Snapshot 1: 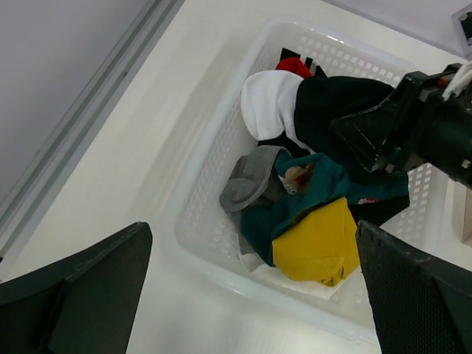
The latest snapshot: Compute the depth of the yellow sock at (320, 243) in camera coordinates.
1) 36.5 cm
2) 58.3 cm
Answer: 1
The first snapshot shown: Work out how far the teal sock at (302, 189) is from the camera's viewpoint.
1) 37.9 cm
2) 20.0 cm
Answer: 1
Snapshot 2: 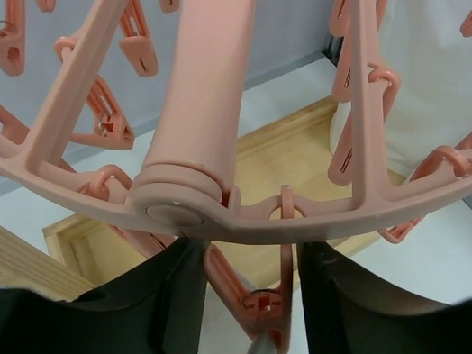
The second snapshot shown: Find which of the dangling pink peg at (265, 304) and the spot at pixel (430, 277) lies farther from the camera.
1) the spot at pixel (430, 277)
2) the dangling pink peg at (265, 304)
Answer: 1
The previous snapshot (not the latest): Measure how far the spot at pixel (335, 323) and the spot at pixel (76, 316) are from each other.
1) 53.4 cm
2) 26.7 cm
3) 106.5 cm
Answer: 2
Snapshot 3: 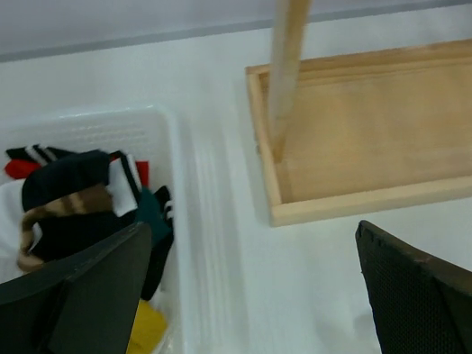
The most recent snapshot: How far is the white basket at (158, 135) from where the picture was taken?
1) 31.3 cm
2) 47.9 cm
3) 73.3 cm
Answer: 2
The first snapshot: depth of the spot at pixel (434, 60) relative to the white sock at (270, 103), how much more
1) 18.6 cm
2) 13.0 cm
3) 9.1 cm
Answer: 1
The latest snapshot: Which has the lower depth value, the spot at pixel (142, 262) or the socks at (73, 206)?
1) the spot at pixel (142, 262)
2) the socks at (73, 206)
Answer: 1
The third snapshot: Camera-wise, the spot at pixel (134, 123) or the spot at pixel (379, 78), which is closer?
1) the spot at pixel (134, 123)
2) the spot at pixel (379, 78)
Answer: 1
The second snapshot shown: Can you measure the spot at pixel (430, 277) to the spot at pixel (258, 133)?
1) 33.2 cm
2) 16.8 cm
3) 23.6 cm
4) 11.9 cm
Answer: 1
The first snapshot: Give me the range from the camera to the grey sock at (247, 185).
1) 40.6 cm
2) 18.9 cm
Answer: 1
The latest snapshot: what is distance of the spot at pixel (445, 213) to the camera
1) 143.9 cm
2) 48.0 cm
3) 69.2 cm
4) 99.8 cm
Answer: 2
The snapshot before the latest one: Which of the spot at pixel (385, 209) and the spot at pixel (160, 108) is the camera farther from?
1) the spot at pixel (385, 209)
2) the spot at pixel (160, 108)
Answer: 2
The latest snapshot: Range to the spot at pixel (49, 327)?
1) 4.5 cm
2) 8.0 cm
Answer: 2
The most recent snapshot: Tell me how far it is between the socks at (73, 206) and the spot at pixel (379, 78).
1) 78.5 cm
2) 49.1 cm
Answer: 2
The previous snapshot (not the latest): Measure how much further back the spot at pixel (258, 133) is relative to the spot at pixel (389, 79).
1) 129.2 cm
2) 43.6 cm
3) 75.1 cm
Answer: 2
